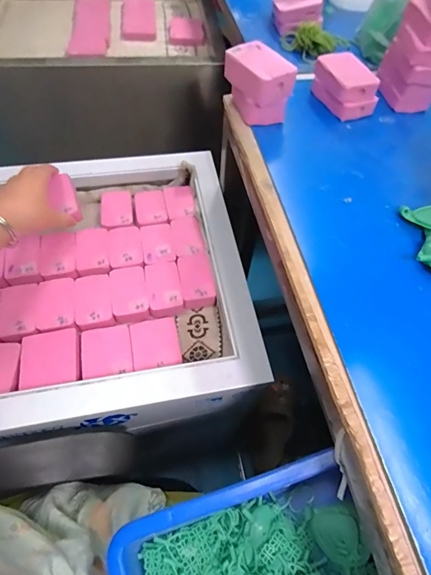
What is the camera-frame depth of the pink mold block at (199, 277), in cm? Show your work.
Edges: (192, 254), (203, 307)
Actual size parallel to the image plane ≈ 7.5 cm
Size in pixels = √((203 - 192)² + (307 - 254)²) = 54 px
Focal length ≈ 350 px
Depth = focal length × actual size / size in pixels = 350 × 7.5 / 54 = 48.6 cm
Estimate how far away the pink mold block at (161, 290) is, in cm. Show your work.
Edges: (160, 262), (168, 316)
Actual size parallel to the image plane ≈ 7.6 cm
Size in pixels = √((168 - 160)² + (316 - 262)²) = 55 px
Depth = focal length × actual size / size in pixels = 350 × 7.6 / 55 = 48.4 cm
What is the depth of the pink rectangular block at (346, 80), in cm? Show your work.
Edges: (320, 55), (371, 98)
Actual size parallel to the image plane ≈ 7.7 cm
Size in pixels = √((371 - 320)² + (98 - 55)²) = 67 px
Depth = focal length × actual size / size in pixels = 350 × 7.7 / 67 = 40.2 cm
